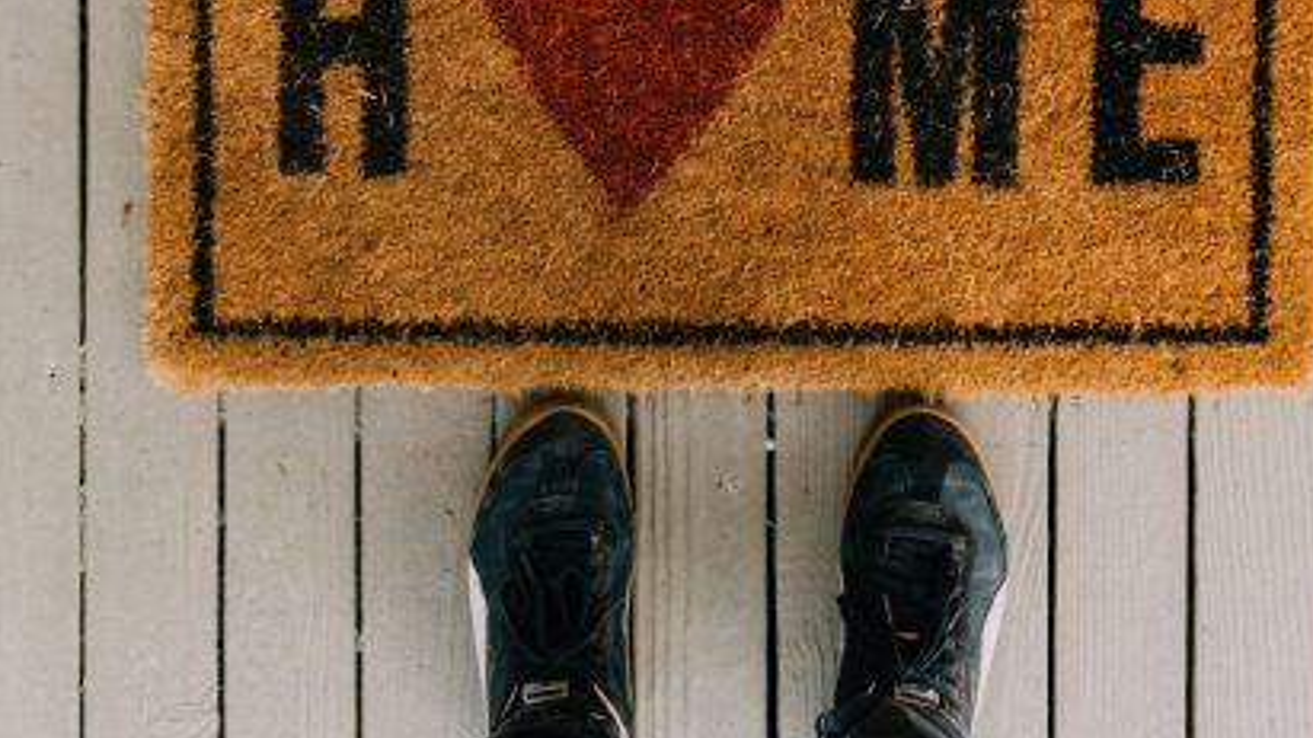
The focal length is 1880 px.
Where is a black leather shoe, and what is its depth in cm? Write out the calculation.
Location: (557, 576)
Edge pixels: (554, 404), (560, 723)
Size in pixels = √((560 − 554)² + (723 − 404)²) = 319 px
Real size ≈ 20.0 cm
Distance = focal length × real size / size in pixels = 1880 × 20.0 / 319 = 117.9 cm
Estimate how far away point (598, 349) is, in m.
1.193
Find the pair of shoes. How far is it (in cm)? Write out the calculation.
Location: (589, 570)
Edge pixels: (474, 576), (1004, 563)
Size in pixels = √((1004 − 474)² + (576 − 563)²) = 530 px
Real size ≈ 33.2 cm
Distance = focal length × real size / size in pixels = 1880 × 33.2 / 530 = 117.8 cm
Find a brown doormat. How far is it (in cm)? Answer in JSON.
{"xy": [736, 33], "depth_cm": 118.6}
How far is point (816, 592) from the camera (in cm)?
121.1
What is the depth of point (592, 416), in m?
1.200
